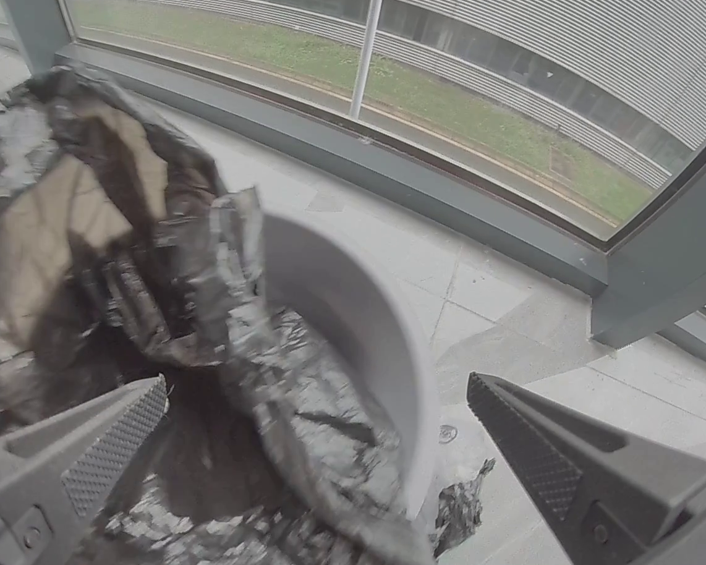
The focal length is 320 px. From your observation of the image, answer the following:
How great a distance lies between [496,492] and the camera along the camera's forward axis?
357 millimetres

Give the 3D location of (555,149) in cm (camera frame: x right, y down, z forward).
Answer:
(30.8, -18.3, 41.1)

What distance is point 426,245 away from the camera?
48.3cm

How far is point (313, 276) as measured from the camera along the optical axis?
0.21 meters

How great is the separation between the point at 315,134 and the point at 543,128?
1.160ft

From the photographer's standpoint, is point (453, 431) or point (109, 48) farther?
point (109, 48)

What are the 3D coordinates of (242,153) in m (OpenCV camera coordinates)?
(-0.190, -0.218, 0.497)

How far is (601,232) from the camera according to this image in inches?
18.76

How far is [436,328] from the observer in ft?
1.42

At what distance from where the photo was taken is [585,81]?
314 mm

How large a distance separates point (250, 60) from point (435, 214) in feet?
1.39

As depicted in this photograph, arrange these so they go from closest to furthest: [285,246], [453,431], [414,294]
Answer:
[285,246] → [453,431] → [414,294]

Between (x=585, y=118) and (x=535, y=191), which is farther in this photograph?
(x=535, y=191)

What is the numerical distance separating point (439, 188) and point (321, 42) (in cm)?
29.4

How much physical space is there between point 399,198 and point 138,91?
23.29 inches

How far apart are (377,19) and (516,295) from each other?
45.0 cm

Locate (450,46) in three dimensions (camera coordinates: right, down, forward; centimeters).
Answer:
(14.1, -30.5, 34.8)

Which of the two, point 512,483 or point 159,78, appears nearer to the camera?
point 512,483

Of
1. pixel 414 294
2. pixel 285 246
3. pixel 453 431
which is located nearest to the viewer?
pixel 285 246

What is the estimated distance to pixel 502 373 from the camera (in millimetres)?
428

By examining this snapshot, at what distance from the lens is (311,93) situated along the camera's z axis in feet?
1.58

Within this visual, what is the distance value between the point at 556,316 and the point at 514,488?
0.25m

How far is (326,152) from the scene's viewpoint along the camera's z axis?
47.7 centimetres
